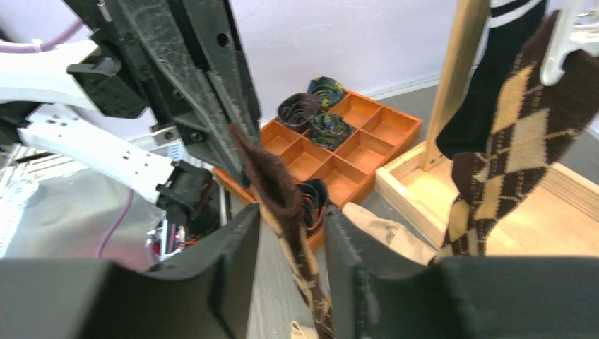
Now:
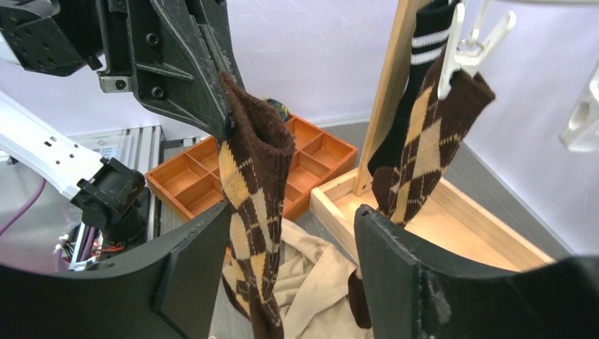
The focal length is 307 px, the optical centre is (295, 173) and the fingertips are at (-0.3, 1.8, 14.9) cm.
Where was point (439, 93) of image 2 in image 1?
[544, 77]
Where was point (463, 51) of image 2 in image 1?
[583, 25]
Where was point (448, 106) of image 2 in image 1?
[560, 96]
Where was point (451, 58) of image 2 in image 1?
[566, 37]
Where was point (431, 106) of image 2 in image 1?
[532, 90]
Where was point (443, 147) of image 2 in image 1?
[552, 142]
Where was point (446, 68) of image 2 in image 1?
[556, 48]
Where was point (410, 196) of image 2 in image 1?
[503, 192]
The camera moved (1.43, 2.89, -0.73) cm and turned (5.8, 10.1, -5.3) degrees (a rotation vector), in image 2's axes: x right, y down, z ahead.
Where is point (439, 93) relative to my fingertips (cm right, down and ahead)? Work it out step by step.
Same point in image 1: (544, 77)
Lens distortion: small
Corrected for the turn = (544, 77) rotated by (-5.8, -10.1, 5.3) degrees = (466, 137)
Disparity in y = 137 - 93 = 44 px
Pixels from centre = 137 - 173 = -36 px
Depth = (focal length * move down - pixels from centre * move ahead) / disparity = (307 * 2.89 - (-36) * (-0.73)) / 44 = (887.23 - 26.28) / 44 = 860.95 / 44 = 19.6 cm
Right of the camera = (x - centre x) * depth / focal length = (439 - 295) * 19.6 / 307 = 9.2 cm
Down from the camera = (y - centre y) * depth / focal length = (93 - 173) * 19.6 / 307 = -5.1 cm
From the fingertips = (right, down, depth) - fingertips = (9.2, -5.1, 19.6) - (-0.3, 1.8, 14.9) = (9.5, -6.9, 4.7) cm
If I closed now, would that point be between the fingertips? no
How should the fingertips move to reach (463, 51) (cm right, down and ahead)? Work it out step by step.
Same point in image 1: (583, 25)
Lens distortion: small
Corrected for the turn = (583, 25) rotated by (-5.8, -10.1, 5.3) degrees = (496, 98)
Disparity in y = 98 - 51 = 47 px
Pixels from centre = 98 - 173 = -75 px
Depth = (focal length * move down - pixels from centre * move ahead) / disparity = (307 * 2.89 - (-75) * (-0.73)) / 47 = (887.23 - 54.75) / 47 = 832.48 / 47 = 17.7 cm
Right of the camera = (x - centre x) * depth / focal length = (463 - 295) * 17.7 / 307 = 9.7 cm
Down from the camera = (y - centre y) * depth / focal length = (51 - 173) * 17.7 / 307 = -7.0 cm
From the fingertips = (right, down, depth) - fingertips = (9.7, -7.0, 17.7) - (-0.3, 1.8, 14.9) = (10.0, -8.8, 2.8) cm
If I closed now, would that point be between the fingertips? no
